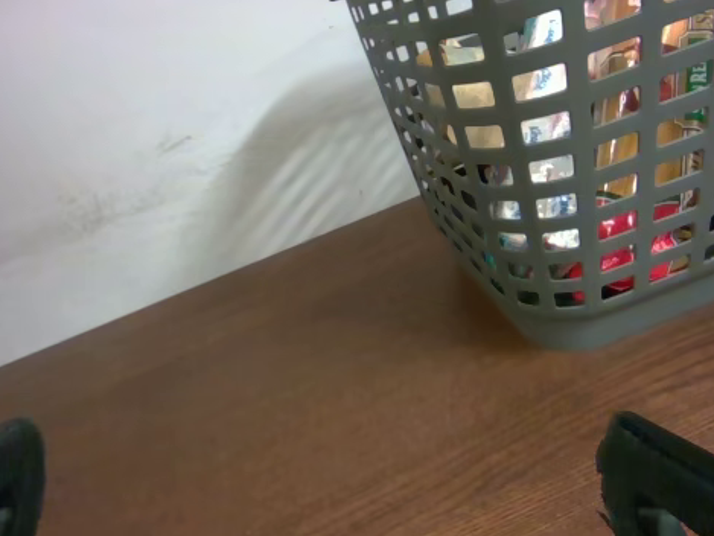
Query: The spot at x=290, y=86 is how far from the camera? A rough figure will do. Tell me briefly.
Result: Looks like 56cm.
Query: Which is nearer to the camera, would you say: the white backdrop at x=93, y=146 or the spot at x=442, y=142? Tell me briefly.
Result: The spot at x=442, y=142 is the nearer one.
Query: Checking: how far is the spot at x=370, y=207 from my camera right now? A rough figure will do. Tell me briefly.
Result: The depth is 65cm.
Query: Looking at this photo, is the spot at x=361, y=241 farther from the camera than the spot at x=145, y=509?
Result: Yes
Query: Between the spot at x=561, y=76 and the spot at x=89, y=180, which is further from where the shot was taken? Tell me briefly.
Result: Farther: the spot at x=89, y=180
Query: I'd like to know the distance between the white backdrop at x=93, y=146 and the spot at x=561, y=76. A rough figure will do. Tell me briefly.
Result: They're about 49cm apart.
